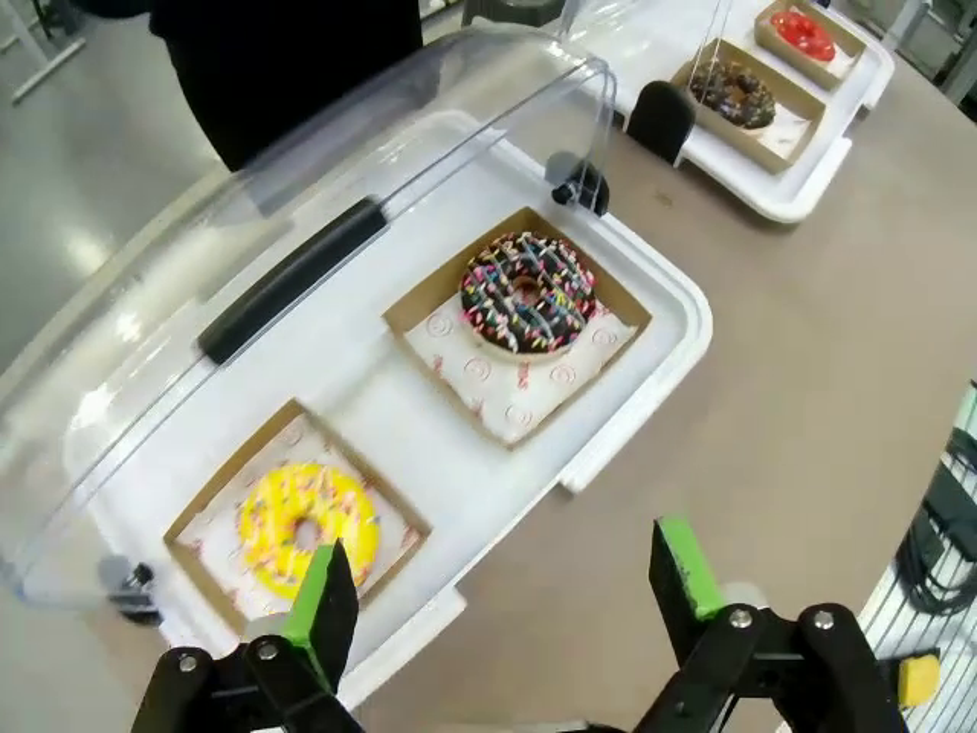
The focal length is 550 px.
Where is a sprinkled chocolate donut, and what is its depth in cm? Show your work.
Pixel: (527, 290)
Edge pixels: (489, 246), (568, 345)
Size in pixels = sqrt((568 - 489)**2 + (345 - 246)**2) = 127 px
Real size ~ 8.9 cm
Distance from the camera = focal length * real size / size in pixels = 550 * 8.9 / 127 = 38.5 cm
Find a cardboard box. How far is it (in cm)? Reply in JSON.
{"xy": [791, 98], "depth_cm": 47.6}
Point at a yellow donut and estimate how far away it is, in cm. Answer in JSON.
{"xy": [303, 500], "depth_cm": 32.6}
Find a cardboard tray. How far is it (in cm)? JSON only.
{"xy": [768, 37], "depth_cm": 50.6}
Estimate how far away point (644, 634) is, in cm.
33.9
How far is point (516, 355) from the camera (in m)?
0.368
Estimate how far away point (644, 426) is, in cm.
38.4
